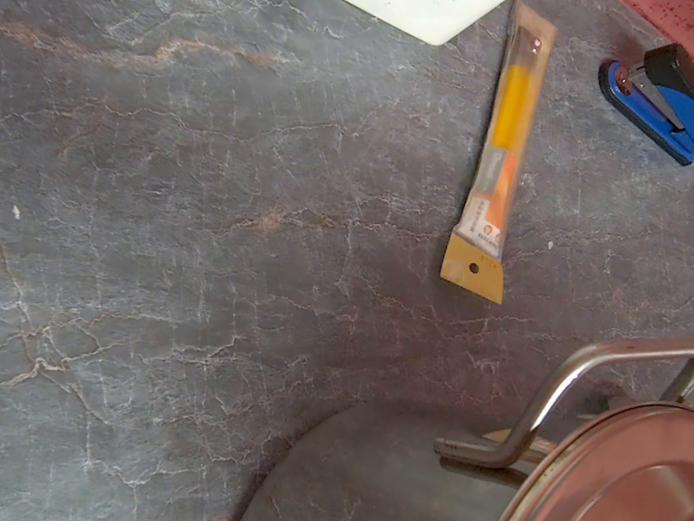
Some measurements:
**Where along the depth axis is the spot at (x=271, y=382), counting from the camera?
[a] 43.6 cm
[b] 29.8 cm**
[b]

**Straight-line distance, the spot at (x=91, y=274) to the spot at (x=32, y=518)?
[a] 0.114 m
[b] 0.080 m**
[a]

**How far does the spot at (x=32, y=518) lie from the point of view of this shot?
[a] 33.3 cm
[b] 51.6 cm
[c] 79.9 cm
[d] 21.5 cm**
[d]

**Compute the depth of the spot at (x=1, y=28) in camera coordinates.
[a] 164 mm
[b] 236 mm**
[b]

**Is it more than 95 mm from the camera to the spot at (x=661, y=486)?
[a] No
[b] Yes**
[b]

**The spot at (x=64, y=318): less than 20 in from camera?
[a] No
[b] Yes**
[b]

